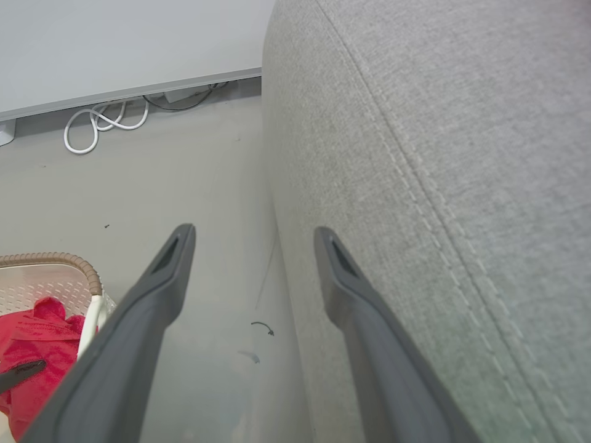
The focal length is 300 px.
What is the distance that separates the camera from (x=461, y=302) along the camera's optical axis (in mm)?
100

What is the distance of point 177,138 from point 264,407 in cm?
53.6

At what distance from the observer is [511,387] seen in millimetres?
86

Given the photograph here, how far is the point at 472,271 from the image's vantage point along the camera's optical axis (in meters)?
0.101

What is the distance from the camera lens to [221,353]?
1.276 ft

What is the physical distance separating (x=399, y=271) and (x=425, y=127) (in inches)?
2.37

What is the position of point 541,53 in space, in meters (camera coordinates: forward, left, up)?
(0.132, -0.103, 0.071)

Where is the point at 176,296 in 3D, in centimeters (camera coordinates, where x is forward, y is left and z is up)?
(8.1, 3.3, -2.1)

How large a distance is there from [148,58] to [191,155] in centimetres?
20.8

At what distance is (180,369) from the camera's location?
0.375 metres

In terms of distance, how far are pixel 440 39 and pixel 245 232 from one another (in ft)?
1.292

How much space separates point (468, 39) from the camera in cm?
14.6

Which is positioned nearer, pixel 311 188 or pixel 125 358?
pixel 125 358

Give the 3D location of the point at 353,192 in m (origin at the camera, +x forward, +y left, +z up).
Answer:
(0.145, -0.027, 0.014)

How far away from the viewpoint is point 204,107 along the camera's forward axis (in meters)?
0.693

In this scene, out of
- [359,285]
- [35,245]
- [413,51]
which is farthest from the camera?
[35,245]

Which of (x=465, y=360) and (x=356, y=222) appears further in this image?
(x=356, y=222)

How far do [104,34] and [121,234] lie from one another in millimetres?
374

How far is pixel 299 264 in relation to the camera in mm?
222

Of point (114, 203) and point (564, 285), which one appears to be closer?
point (564, 285)

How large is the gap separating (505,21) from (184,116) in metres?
0.652

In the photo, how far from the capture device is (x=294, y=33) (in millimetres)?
237

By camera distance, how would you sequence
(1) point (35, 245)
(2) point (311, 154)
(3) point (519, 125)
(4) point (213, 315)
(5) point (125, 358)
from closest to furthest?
(5) point (125, 358)
(3) point (519, 125)
(2) point (311, 154)
(4) point (213, 315)
(1) point (35, 245)
